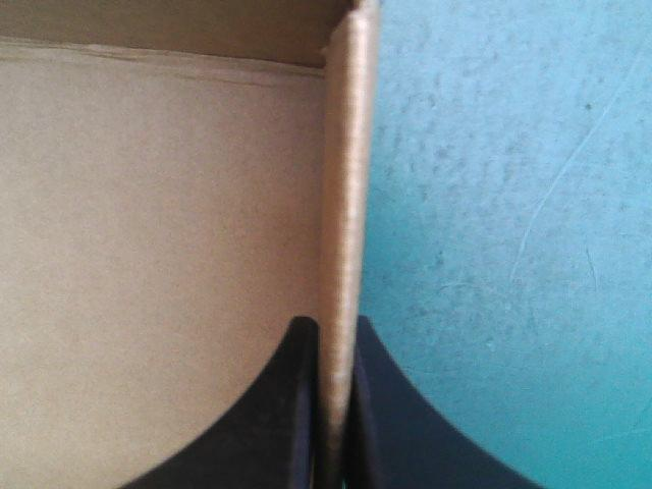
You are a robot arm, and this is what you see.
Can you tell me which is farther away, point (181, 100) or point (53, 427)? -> point (53, 427)
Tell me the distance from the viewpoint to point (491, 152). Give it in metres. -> 0.179
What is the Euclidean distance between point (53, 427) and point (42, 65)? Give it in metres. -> 0.135
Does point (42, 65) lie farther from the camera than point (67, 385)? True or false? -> false
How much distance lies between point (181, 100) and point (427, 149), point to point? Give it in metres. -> 0.086
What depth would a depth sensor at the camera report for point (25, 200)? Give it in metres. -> 0.177
